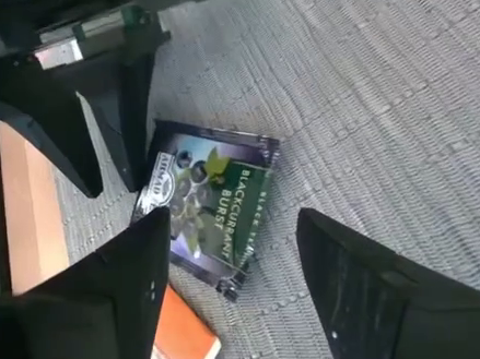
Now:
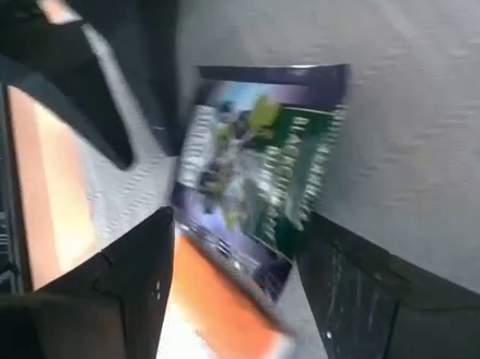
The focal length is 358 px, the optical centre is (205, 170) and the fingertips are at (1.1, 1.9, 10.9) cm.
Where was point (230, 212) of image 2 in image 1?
[191, 237]
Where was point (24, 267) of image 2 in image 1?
[4, 283]
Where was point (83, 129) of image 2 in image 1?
[60, 164]
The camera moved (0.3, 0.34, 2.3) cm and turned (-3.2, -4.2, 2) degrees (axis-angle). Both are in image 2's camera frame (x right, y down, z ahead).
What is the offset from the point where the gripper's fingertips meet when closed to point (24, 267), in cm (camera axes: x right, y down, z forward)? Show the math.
Match in image 1: (4, 283)
Lens distortion: small
Corrected for the turn = (4, 283) rotated by (3.2, 4.2, -2) degrees = (43, 264)
Disparity in x = 43 - 24 = 19 px
Pixels from centre = 43 - 205 = -162 px
Depth = (focal length * move right - pixels from centre * move ahead) / disparity = (358 * 0.3 - (-162) * 2.3) / 19 = (107.4 - (-372.6)) / 19 = 480 / 19 = 25.3 cm
Right of the camera ≈ -12.9 cm
Down from the camera ≈ 7.0 cm
Offset = (right, down, depth) - fingertips = (-12.9, 7.0, 25.3) - (1.1, 1.9, 10.9) = (-14.0, 5.1, 14.4) cm
Between the fingers? no
